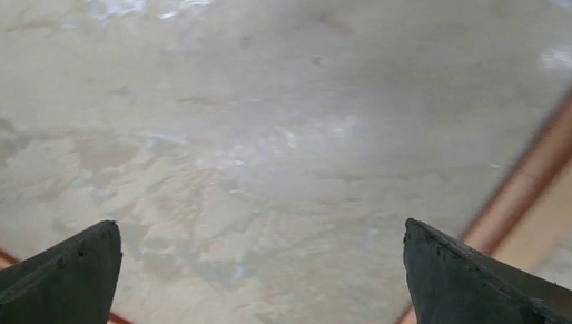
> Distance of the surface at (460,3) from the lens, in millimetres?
161 millimetres
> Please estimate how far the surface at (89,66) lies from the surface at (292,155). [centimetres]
10.5 centimetres
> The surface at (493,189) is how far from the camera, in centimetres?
19.1 centimetres
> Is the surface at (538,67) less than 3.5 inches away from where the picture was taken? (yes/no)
no
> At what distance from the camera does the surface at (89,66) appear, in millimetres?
224 millimetres
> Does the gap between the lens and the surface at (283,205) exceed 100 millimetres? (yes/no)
yes
